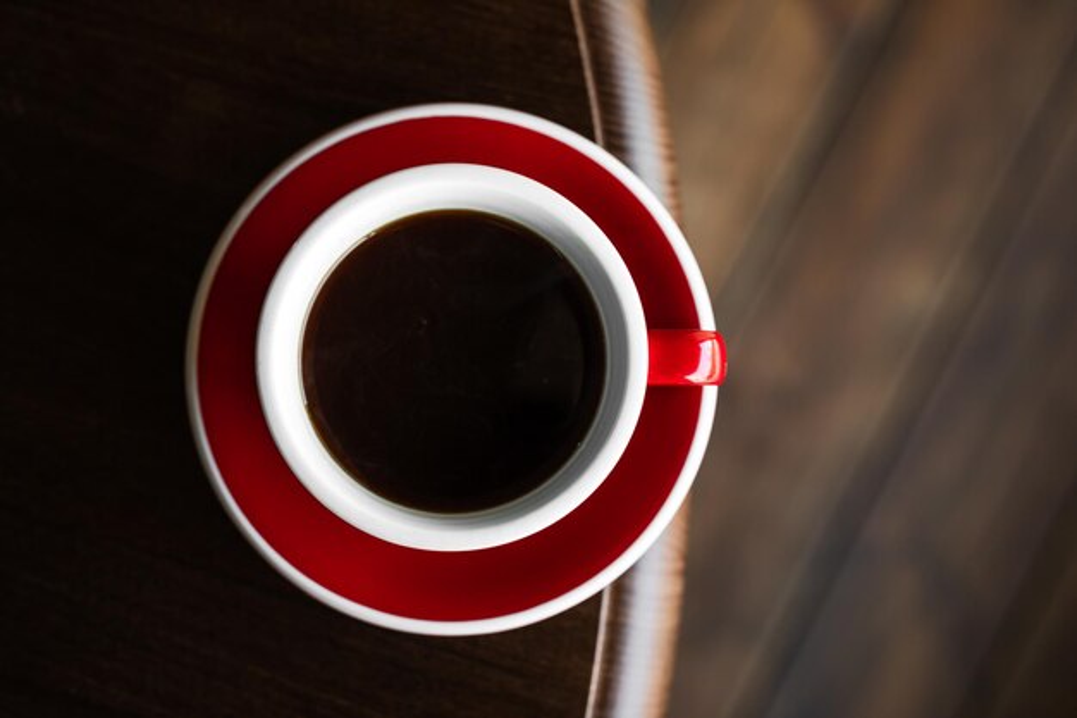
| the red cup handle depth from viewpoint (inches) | 16 |
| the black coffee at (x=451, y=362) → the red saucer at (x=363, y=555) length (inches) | 2 |
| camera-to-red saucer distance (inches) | 17 |
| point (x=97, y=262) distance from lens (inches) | 18 |
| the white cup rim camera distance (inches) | 17 |
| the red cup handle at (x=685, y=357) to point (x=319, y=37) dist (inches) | 5 |
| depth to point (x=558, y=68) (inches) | 17 |
